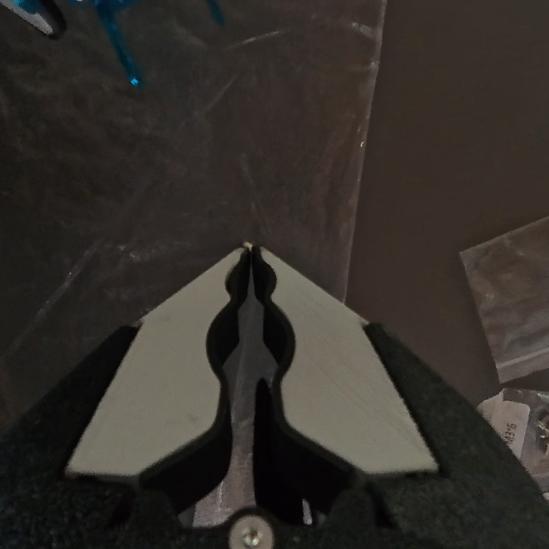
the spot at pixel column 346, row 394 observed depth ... 8 centimetres
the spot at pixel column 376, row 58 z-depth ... 14 centimetres
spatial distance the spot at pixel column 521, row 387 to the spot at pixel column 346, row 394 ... 13 centimetres
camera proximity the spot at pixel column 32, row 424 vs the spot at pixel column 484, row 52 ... the spot at pixel column 32, row 424
